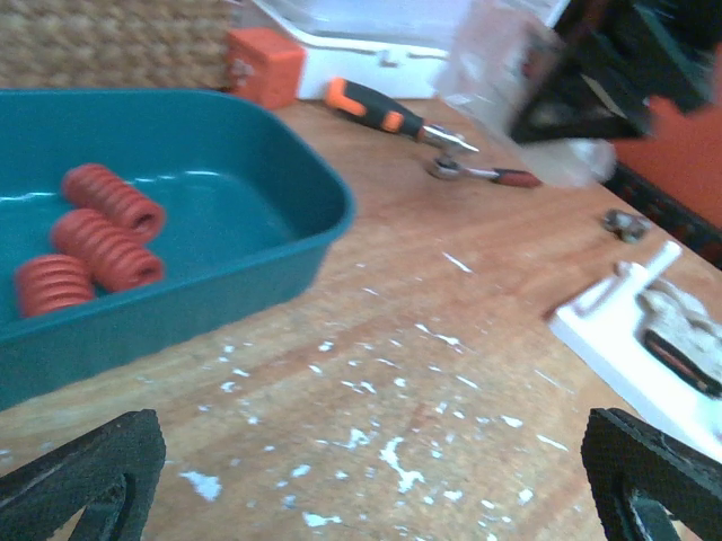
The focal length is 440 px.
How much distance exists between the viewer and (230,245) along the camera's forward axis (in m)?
0.294

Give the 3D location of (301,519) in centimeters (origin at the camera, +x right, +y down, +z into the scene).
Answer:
(-3.0, 10.8, 19.3)

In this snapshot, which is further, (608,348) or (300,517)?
(608,348)

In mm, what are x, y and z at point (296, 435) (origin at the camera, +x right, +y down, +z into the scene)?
(-36, 80, 220)

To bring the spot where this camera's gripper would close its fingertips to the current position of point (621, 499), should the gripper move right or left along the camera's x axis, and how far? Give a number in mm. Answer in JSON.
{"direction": "right", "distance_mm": 47}

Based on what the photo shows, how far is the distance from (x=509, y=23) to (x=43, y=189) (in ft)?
0.986

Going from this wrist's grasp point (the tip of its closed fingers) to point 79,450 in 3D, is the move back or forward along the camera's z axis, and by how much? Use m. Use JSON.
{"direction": "back", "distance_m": 0.024}

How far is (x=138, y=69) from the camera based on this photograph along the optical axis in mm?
358

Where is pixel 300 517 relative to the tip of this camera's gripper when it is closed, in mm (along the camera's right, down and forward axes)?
(-31, 74, 98)

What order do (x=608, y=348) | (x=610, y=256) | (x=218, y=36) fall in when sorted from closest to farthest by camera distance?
(x=608, y=348) < (x=218, y=36) < (x=610, y=256)

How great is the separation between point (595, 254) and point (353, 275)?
29.1 centimetres

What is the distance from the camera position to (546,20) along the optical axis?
58.6cm

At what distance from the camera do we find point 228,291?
0.214 metres

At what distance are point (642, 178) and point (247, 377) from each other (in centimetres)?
66.2

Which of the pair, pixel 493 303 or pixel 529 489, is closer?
pixel 529 489

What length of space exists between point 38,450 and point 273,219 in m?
0.194

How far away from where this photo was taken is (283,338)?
259 millimetres

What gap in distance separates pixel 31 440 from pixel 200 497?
7.4 centimetres

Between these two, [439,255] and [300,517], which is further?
[439,255]

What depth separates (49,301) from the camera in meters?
0.195

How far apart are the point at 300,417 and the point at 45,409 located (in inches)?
4.48

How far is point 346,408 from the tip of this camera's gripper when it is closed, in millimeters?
150

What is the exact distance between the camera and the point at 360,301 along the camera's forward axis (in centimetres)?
30.1

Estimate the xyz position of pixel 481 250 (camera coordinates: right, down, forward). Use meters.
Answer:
(0.101, -0.023, 0.396)

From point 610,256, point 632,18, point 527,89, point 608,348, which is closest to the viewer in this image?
point 632,18

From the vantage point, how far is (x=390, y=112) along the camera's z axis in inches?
19.18

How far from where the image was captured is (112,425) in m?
0.081
